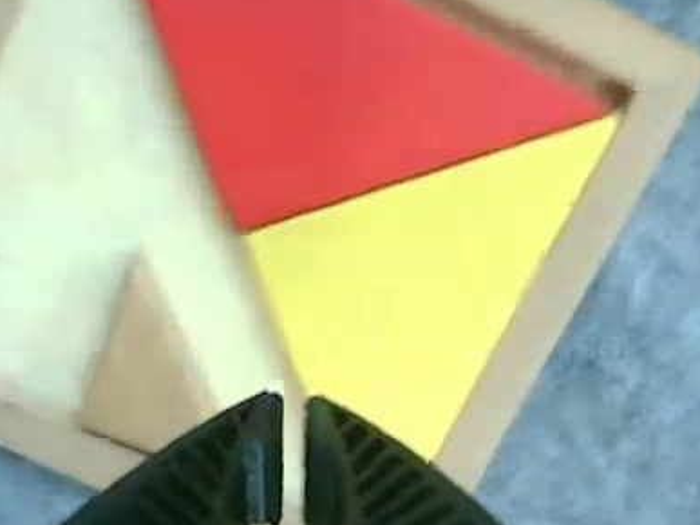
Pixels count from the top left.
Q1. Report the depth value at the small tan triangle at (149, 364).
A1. 15.4 cm

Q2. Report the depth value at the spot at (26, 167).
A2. 14.6 cm

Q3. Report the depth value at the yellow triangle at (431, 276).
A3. 14.3 cm

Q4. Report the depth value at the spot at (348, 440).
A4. 11.4 cm

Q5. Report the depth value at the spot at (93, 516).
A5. 9.3 cm

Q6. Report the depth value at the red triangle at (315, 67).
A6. 13.6 cm

